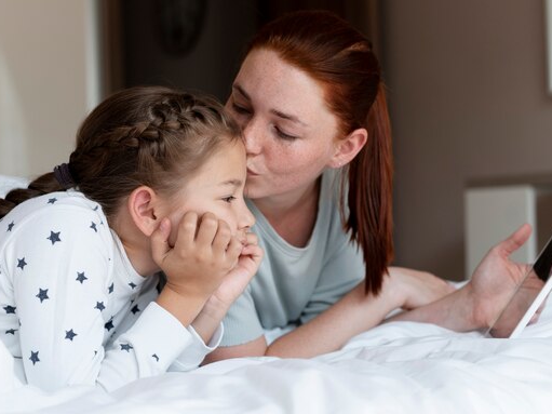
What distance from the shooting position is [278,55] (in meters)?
1.43

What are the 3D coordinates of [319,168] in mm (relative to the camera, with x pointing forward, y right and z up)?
(1522, 80, 72)

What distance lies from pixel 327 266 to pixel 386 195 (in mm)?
220

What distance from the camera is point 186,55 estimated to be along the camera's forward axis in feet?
15.4

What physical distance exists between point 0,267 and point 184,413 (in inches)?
18.0

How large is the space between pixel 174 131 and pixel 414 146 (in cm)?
262

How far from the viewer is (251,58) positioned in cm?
146

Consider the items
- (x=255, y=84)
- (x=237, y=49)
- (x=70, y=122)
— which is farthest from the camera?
(x=237, y=49)

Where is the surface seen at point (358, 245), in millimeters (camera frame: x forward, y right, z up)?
(1682, 168, -79)

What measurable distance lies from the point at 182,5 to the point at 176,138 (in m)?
3.60

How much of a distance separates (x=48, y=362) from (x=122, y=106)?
42 cm

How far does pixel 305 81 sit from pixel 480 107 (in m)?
2.13

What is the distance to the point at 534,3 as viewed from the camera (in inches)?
123

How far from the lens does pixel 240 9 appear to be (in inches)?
179

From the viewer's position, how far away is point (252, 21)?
14.9ft

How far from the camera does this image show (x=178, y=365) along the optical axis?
121 centimetres

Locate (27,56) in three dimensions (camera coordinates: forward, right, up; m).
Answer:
(3.83, -1.15, 0.69)

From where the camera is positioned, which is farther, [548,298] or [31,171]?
[31,171]

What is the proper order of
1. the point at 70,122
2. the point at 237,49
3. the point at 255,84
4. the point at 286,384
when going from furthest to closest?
the point at 237,49, the point at 70,122, the point at 255,84, the point at 286,384

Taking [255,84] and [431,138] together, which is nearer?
[255,84]

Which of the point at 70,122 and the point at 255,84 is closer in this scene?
the point at 255,84

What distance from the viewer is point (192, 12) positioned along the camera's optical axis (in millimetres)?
4630

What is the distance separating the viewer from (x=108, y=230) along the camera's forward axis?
1133 millimetres
